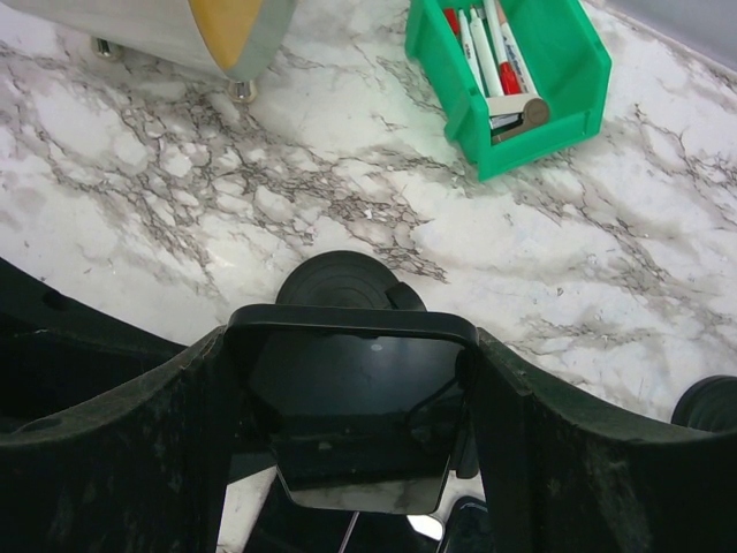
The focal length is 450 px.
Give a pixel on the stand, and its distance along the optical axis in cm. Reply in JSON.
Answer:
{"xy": [340, 277], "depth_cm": 37.3}

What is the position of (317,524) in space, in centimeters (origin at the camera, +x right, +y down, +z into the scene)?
(-4.3, 19.2, 35.1)

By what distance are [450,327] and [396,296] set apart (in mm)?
116

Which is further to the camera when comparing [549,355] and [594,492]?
[549,355]

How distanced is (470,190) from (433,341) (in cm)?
31.8

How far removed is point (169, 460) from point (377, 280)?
0.292 meters

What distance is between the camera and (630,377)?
0.398m

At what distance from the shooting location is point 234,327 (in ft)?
0.395

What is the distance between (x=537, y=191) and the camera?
41.6 cm

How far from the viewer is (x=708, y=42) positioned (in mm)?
450

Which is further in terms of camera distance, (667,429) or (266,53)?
(266,53)

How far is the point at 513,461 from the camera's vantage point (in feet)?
0.316

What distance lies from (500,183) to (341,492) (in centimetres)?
32.8

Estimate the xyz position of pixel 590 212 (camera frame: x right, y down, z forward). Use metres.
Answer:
(0.203, -0.063, 0.418)

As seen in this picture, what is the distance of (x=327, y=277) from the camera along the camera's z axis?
37.2cm

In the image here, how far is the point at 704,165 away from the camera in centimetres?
43.5

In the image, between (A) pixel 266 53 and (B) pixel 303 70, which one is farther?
(B) pixel 303 70

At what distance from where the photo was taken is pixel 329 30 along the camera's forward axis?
42.3 cm
